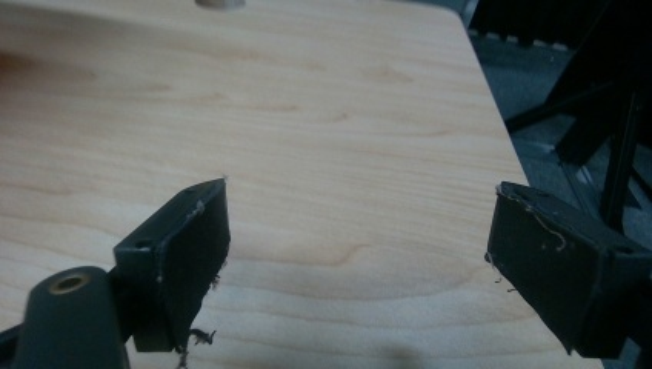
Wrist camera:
Operator: From the spot at (386, 271), how far is the spot at (282, 54), in centimeters? Answer in JSON.
Robot: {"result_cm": 19.8}
Operator: Is the distance from the camera to the spot at (608, 100) greater than the distance to the spot at (288, 39)? Answer in JSON.
Robot: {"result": true}
Operator: depth from camera for the spot at (423, 54)
Measure in centimeters. Answer in JSON.
Robot: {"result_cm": 29.8}
Operator: how much further back is the spot at (411, 20) compared to the spot at (557, 220)
Measure in centimeters. Answer in JSON.
Robot: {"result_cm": 28.1}
Operator: Determine the distance from the spot at (423, 54) to the spot at (411, 20). Measure in centimeters. Answer in JSON.
Robot: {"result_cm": 8.0}
Operator: Distance of the spot at (608, 100) relative to the spot at (557, 220), in centimeters? Answer in JSON.
Robot: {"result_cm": 125.6}
Operator: How far off is the spot at (282, 54) from whoever took this picture, in centimeters? Answer in JSON.
Robot: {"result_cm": 26.7}
